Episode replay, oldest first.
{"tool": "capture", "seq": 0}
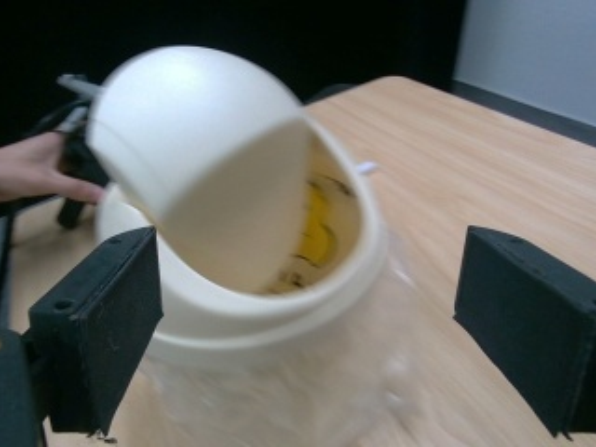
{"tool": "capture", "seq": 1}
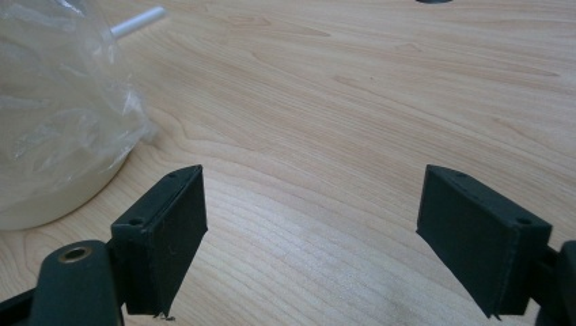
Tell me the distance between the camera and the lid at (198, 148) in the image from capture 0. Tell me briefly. 15.2 centimeters, roughly.
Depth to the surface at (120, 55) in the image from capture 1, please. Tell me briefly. About 21.6 centimeters.
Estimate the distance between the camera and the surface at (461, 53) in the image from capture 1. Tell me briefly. About 23.0 centimeters.
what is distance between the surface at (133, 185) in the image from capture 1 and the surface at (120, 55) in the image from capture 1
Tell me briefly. My estimate is 9.7 centimeters.
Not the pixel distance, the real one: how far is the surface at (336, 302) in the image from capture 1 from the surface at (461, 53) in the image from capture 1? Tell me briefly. Somewhere around 20.9 centimeters.
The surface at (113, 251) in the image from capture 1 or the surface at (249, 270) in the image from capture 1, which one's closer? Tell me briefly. That's the surface at (113, 251) in the image from capture 1.
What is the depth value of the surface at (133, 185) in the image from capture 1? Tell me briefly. Its depth is about 21.2 centimeters.
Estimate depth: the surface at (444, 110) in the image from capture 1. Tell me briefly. Around 20.0 centimeters.
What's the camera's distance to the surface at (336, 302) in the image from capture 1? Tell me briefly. Roughly 14.5 centimeters from the viewpoint.
